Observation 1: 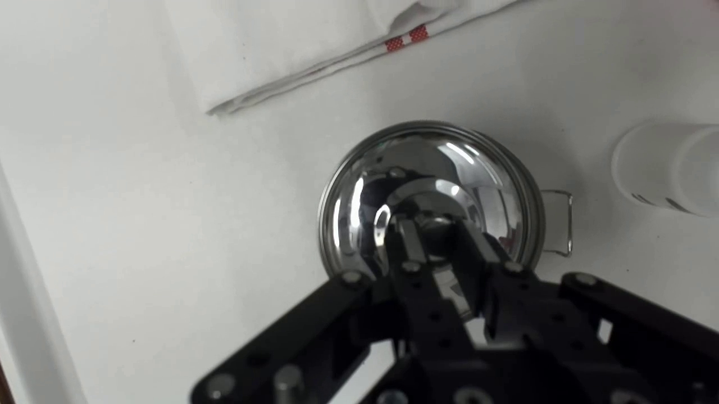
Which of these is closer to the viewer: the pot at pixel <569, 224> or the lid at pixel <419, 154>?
lid
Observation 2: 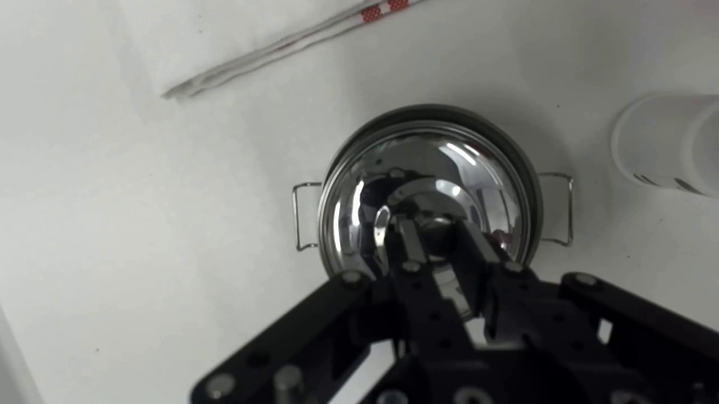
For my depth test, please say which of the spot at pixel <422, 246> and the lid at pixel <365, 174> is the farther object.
lid at pixel <365, 174>
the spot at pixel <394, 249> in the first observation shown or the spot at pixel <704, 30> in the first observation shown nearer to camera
spot at pixel <394, 249> in the first observation shown
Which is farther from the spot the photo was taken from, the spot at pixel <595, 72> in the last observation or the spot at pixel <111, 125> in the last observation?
spot at pixel <111, 125> in the last observation
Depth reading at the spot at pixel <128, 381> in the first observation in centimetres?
29.3
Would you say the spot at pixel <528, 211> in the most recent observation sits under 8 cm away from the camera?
No.
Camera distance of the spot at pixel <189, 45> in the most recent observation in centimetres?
20.2
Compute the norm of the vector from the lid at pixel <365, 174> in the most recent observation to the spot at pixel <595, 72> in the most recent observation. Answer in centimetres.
12.2
